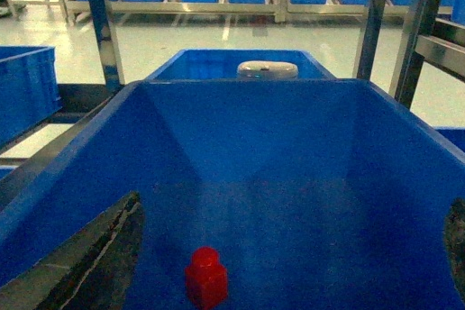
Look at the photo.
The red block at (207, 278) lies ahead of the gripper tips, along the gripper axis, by 0.144 metres.
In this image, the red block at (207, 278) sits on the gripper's left.
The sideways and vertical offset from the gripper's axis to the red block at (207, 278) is 0.063 metres to the left and 0.229 metres down.
